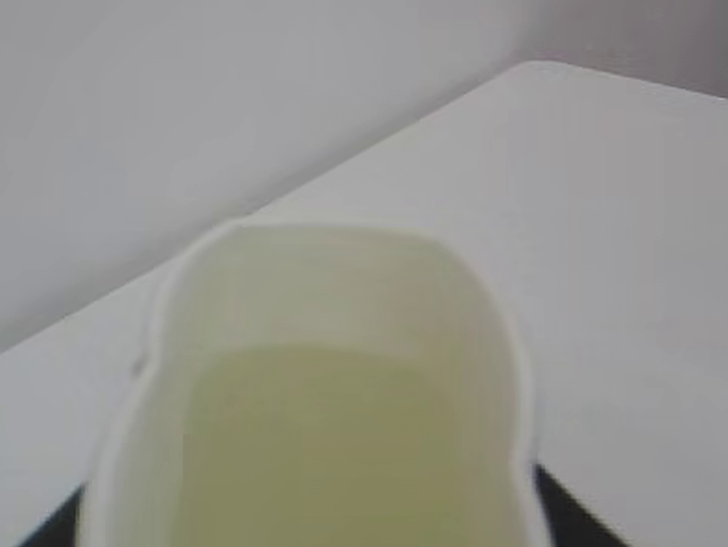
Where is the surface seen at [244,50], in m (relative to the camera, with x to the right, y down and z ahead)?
(-0.068, -0.127, 0.513)

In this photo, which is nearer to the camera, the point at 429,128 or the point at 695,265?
the point at 695,265

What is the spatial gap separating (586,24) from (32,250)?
62.1 cm

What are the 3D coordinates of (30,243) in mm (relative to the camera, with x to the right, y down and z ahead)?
(-168, -15, 448)

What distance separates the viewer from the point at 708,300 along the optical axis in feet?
1.63

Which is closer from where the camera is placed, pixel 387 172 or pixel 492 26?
pixel 387 172

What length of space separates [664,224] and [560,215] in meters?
0.06

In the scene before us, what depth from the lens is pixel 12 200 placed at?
426 millimetres

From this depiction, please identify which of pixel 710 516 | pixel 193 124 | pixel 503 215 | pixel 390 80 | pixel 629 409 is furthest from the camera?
pixel 390 80

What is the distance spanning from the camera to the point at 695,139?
2.190ft

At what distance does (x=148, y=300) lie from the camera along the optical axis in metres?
0.49

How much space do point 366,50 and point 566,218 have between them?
17.4 cm

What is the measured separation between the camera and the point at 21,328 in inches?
18.61

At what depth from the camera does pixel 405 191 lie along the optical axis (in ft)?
1.97

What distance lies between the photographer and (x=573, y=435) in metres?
0.41

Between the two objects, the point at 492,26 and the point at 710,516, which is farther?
the point at 492,26

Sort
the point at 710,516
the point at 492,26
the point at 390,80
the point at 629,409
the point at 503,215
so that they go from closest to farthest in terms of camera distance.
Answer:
1. the point at 710,516
2. the point at 629,409
3. the point at 503,215
4. the point at 390,80
5. the point at 492,26

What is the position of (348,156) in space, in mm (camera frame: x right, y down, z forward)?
(-11, -84, 649)

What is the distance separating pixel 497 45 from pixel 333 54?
224 mm

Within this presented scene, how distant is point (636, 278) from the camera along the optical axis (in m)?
0.51

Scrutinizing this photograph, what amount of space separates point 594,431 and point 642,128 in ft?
1.13

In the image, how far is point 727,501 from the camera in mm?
376

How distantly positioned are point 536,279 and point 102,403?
243mm
